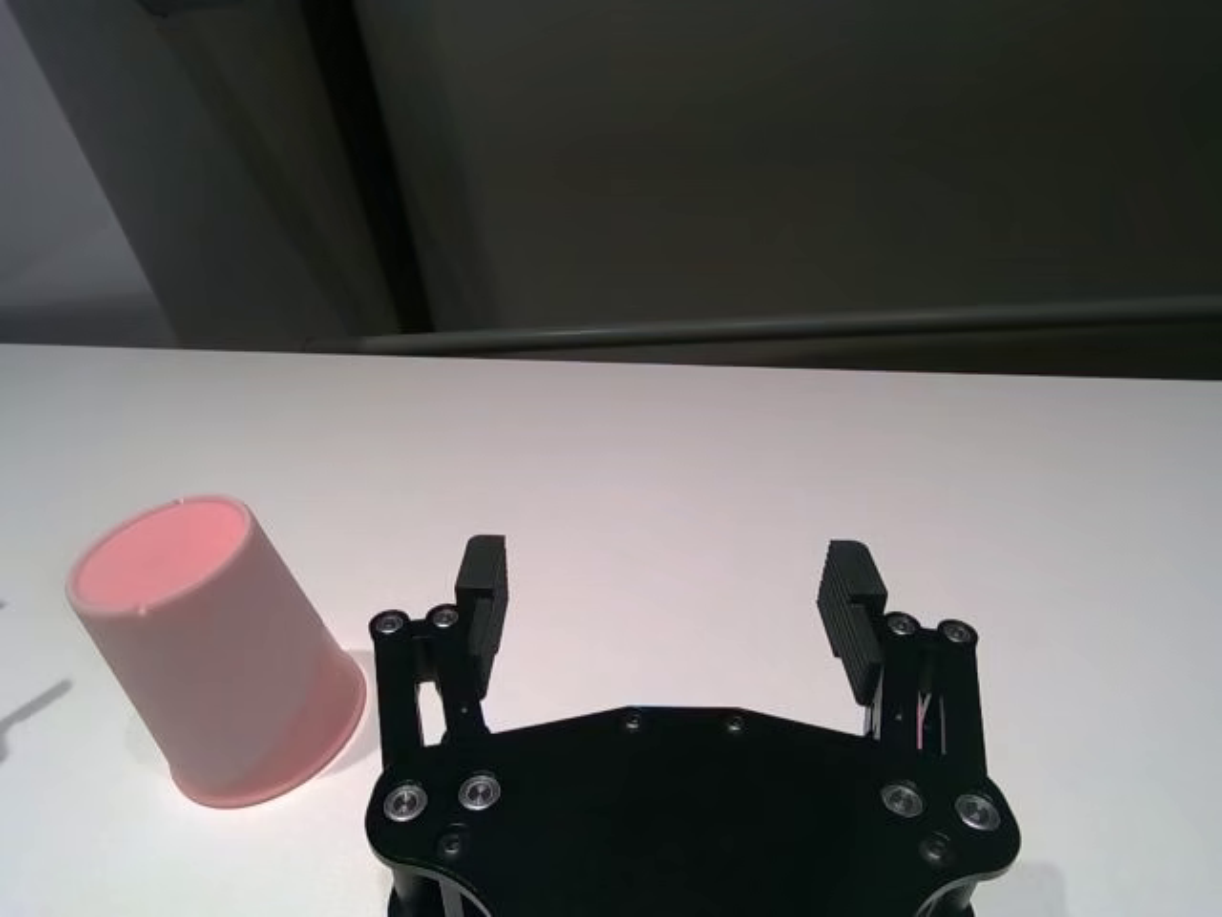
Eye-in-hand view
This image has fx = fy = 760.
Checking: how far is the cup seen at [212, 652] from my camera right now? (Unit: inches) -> About 8.2 inches from the camera.
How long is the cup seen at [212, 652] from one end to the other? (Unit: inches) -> Approximately 3.9 inches.
